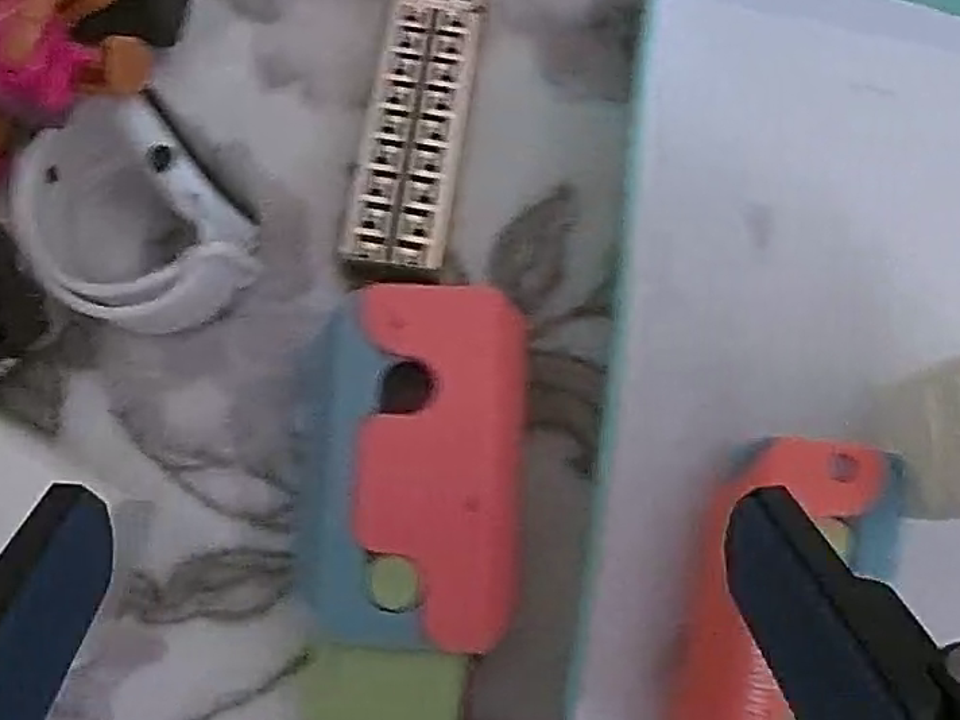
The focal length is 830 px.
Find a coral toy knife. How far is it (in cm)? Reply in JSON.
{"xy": [418, 517], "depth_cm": 14.6}
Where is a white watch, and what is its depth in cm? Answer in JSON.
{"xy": [135, 219], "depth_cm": 18.9}
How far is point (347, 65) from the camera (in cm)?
19.8
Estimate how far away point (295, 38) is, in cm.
20.1
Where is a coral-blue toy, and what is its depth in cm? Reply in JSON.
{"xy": [713, 673], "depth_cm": 13.3}
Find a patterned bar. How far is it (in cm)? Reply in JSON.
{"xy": [418, 117], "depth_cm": 17.7}
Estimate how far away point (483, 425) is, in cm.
15.1
